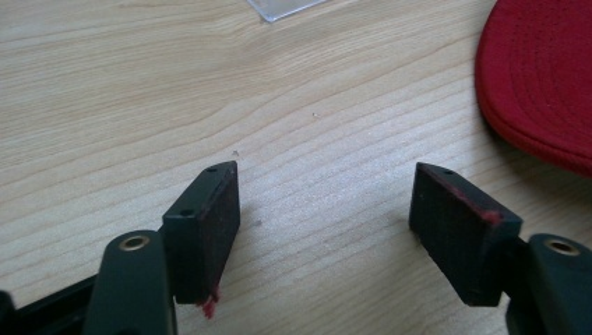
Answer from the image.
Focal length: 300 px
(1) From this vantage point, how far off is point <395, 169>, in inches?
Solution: 6.6 inches
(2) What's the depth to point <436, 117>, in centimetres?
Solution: 18.3 centimetres
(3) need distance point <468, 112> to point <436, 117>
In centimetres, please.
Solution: 2.3 centimetres
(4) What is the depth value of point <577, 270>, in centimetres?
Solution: 6.1 centimetres
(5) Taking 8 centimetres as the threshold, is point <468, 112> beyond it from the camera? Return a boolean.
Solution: true
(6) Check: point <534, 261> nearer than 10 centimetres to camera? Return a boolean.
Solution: true
